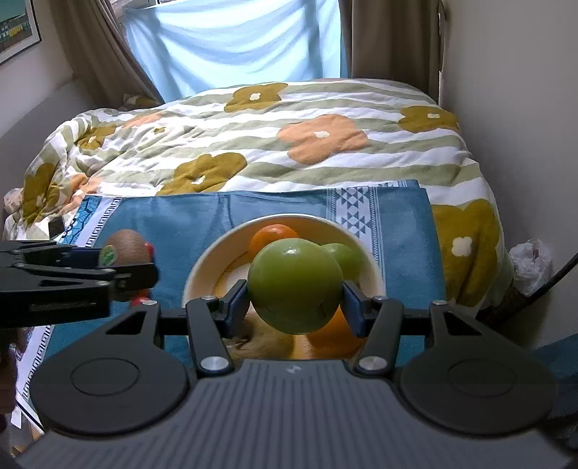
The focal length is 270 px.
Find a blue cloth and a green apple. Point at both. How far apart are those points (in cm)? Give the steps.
Blue cloth: pixel (191, 46), depth ≈ 129.1 cm
Green apple: pixel (293, 280), depth ≈ 11.9 cm
Difference across the image ≈ 124.2 cm
Depth difference = 129.1 - 11.9 = 117.2 cm
Distance = √(difference across the image² + depth difference²) = √(124.2² + 117.2²) = 170.8 cm
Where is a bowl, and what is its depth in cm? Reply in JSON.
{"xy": [225, 262], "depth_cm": 30.8}
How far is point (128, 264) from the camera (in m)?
0.165
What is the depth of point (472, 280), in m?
0.465
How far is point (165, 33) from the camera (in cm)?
121.1
